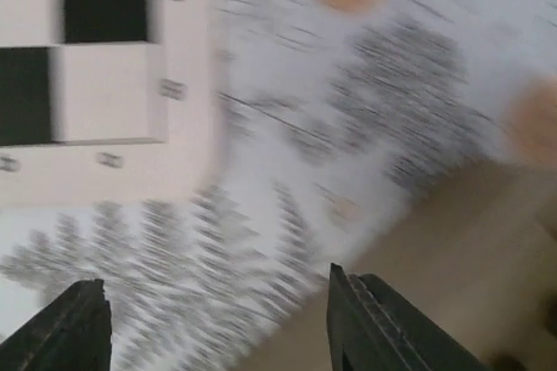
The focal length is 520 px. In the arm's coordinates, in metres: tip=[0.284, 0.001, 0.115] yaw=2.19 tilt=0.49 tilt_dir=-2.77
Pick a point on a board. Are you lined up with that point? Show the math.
Board: at (29, 101)
Spot straight below the gripper: (199, 218)
Gap right in the image ≈ -0.063 m
Gap up in the image ≈ 0.045 m
Image right, in the arm's axes = (cos(yaw), sin(yaw)) = (cos(2.19), sin(2.19)) = (-0.580, 0.814)
Image up, in the arm's axes = (-sin(yaw), cos(yaw)) = (-0.814, -0.580)
Move = gap right × image right + gap up × image up = -0.063 × (-0.580, 0.814) + 0.045 × (-0.814, -0.580) = (0.000, -0.077) m
Goal = tip + move = (0.284, 0.001) + (0.000, -0.077) = (0.284, -0.076) m
Distance to move = √(0.000² + (-0.077)²) = 0.077 m
Lined up (within 0.02 m)? 0.077 ≥ 0.02, so no
